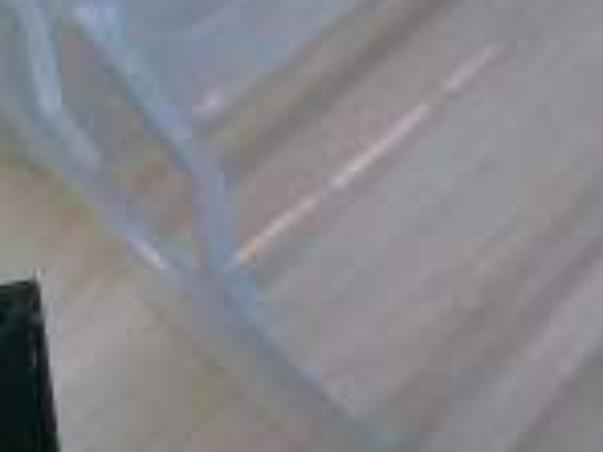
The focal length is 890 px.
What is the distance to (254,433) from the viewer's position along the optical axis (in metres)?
0.269

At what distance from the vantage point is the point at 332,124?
0.319 meters

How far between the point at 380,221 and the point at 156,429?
3.89 inches

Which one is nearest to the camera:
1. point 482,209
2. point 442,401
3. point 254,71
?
point 442,401

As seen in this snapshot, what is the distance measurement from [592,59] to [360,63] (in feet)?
0.290

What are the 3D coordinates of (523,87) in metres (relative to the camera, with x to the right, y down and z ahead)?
(0.083, -0.051, 0.324)

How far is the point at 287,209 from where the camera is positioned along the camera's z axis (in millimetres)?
304

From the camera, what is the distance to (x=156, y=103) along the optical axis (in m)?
0.325

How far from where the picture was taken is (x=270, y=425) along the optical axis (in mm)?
270

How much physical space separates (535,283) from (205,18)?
158mm

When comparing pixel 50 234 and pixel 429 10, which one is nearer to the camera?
pixel 50 234

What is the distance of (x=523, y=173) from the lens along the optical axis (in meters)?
0.307

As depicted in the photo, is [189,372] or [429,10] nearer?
[189,372]

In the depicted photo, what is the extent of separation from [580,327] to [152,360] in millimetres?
137

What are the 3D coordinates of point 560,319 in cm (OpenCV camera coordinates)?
(8.5, 3.1, 28.1)

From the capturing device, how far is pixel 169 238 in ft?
0.984

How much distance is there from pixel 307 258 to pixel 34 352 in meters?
0.208

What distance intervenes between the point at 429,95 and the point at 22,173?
144 mm

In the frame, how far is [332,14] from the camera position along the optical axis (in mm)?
342

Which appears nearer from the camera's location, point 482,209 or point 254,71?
point 482,209

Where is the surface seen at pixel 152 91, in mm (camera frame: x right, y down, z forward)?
(-52, -48, 327)

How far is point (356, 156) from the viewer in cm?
31.2

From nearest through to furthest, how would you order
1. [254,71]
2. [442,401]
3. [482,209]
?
[442,401]
[482,209]
[254,71]
